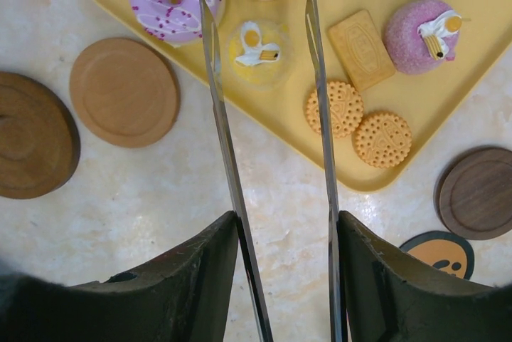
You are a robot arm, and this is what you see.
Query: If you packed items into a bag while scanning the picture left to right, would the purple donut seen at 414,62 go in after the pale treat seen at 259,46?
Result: yes
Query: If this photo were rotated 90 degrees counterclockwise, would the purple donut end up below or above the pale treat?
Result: above
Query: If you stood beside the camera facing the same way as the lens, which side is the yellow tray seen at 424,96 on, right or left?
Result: right
